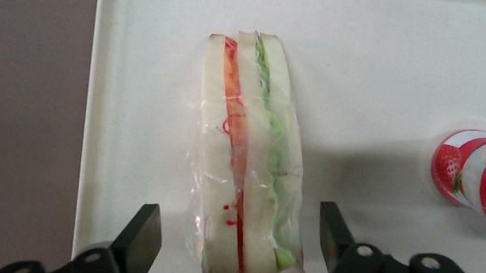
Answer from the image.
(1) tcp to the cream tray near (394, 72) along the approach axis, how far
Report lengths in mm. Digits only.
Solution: 60
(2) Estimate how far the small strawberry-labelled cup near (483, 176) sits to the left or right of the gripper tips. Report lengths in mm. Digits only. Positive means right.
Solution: +119
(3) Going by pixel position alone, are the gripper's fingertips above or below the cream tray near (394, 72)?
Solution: below
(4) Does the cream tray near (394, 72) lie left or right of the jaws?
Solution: right
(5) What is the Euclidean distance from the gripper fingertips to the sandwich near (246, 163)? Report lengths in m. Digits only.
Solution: 0.031
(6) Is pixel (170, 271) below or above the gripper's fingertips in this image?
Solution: below
